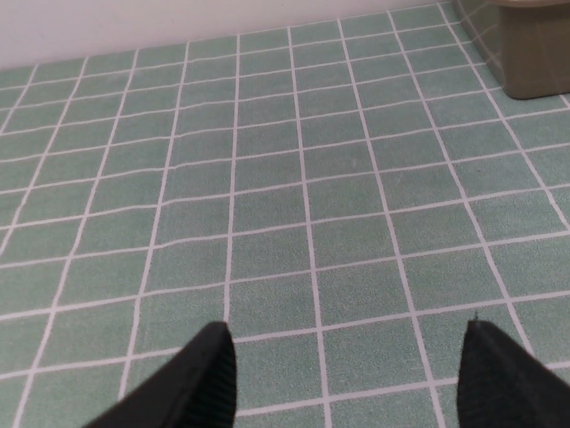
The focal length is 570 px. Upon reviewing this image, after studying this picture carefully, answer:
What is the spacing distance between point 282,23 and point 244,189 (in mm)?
247

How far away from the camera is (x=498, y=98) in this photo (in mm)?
413

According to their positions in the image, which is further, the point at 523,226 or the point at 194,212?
the point at 194,212

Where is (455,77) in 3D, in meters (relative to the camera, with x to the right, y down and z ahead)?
(0.135, -0.108, 0.444)

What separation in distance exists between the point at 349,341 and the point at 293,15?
1.236 ft

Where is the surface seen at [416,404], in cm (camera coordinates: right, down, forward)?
(5.8, 8.5, 25.0)

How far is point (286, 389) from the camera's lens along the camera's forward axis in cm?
26.7

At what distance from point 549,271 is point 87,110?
378 mm

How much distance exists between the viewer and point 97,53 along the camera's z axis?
0.569 metres

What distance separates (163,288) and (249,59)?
262 mm

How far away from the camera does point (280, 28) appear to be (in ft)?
1.823

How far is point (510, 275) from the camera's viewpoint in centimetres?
29.3

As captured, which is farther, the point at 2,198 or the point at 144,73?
the point at 144,73

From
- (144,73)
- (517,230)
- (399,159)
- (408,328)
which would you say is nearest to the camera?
(408,328)

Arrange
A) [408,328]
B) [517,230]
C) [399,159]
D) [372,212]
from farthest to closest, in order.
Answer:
[399,159] > [372,212] > [517,230] > [408,328]

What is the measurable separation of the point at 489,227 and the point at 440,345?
0.086 metres

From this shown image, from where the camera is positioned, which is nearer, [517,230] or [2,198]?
[517,230]

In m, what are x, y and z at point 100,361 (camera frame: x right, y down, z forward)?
(-0.092, 0.074, 0.297)

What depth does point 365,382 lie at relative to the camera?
262 mm

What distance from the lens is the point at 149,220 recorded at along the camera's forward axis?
372 millimetres

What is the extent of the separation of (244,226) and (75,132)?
19.2 cm

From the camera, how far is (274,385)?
0.884ft

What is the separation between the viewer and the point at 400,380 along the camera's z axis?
260 mm
